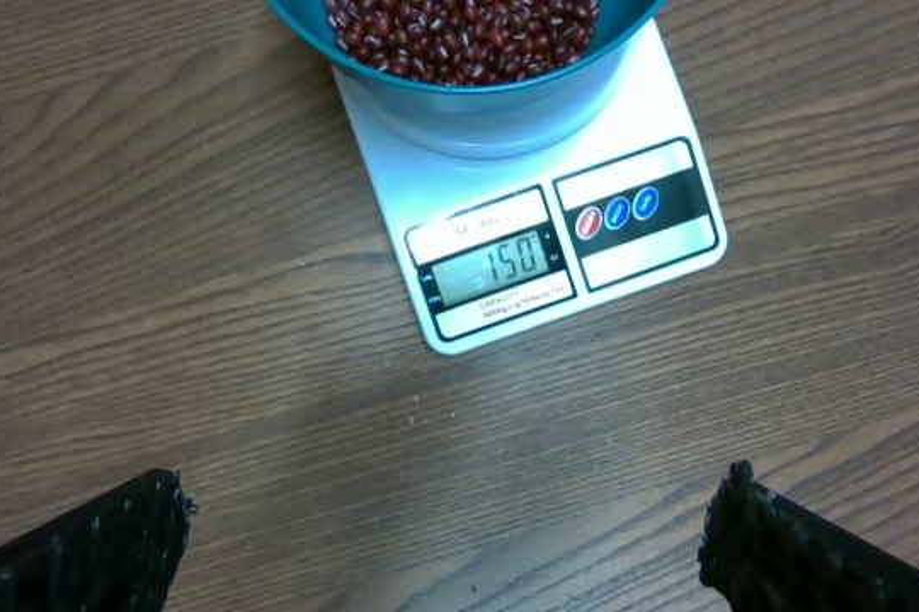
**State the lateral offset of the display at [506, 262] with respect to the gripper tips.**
0.024 metres right

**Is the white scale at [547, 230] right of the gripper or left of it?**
Right

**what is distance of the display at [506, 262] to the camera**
~0.259 metres

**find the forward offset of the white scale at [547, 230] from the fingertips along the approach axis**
~0.178 metres

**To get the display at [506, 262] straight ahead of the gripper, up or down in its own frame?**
Down

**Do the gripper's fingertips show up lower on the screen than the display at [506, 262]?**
Yes

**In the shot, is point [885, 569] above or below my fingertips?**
Below

